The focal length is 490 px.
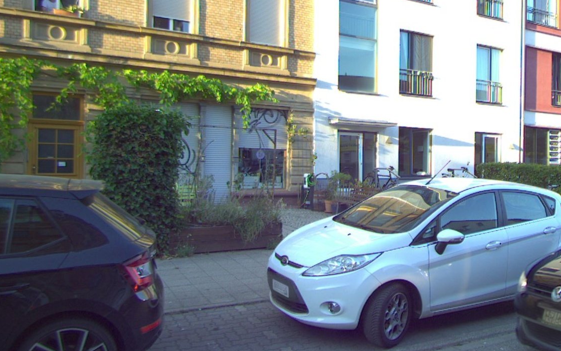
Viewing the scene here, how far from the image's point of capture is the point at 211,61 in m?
15.4

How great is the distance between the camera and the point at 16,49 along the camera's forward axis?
13.5 m

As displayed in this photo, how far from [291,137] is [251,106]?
162 cm

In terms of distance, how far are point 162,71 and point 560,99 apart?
18154 mm

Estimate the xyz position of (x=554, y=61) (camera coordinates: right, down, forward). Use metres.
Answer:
(13.11, -5.24, 21.89)

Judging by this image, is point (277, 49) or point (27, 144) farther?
point (277, 49)

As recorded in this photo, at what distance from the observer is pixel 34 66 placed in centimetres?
1370

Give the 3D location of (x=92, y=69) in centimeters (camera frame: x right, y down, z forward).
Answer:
(-498, -275, 1415)

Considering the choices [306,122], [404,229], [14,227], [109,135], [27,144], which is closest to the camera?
[14,227]

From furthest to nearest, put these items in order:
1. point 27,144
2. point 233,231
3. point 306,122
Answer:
point 306,122 > point 27,144 > point 233,231

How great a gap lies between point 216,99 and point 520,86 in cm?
1358

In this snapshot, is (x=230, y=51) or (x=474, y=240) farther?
(x=230, y=51)

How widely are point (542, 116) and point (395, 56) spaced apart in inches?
337

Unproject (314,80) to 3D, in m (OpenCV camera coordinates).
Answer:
(1.17, -3.09, 16.64)

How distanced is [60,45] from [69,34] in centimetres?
48

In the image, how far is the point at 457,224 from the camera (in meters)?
4.98

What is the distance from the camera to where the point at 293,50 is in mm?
16411

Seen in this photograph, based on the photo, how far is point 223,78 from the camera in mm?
15590

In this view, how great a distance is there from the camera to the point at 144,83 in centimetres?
1474

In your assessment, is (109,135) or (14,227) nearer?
(14,227)

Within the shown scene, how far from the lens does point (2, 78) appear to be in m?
13.3

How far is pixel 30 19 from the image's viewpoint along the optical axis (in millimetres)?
13710

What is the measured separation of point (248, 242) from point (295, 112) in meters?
8.42
